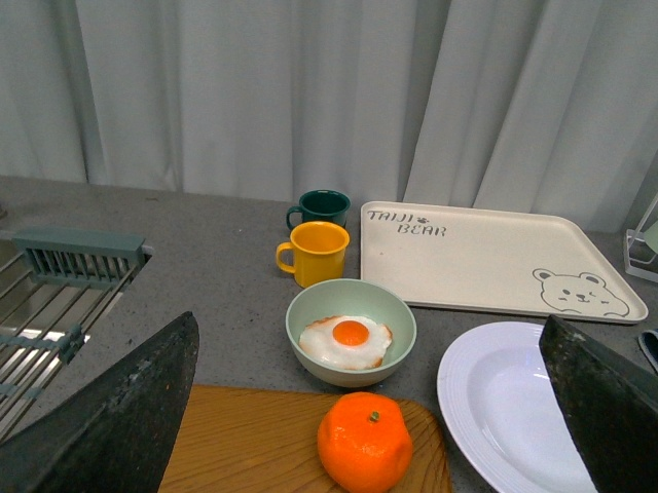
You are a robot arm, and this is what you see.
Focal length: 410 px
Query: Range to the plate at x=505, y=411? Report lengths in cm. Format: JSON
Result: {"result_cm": 40.6}
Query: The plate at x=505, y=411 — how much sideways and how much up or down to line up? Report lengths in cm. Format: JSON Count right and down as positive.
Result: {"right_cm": 16.7, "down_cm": 27.3}
